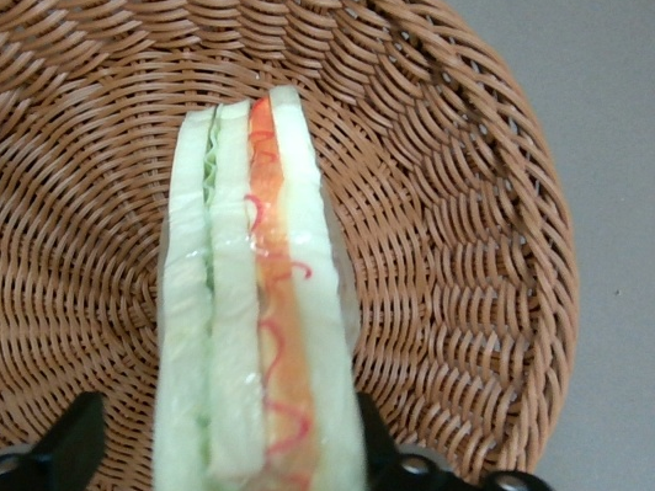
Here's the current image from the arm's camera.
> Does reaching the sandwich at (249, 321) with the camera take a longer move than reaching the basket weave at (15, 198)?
no
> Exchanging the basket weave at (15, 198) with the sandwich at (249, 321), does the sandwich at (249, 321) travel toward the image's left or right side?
left
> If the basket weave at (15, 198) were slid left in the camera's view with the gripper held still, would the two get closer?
no
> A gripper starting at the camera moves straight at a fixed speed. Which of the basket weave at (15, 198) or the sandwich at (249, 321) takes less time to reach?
the sandwich
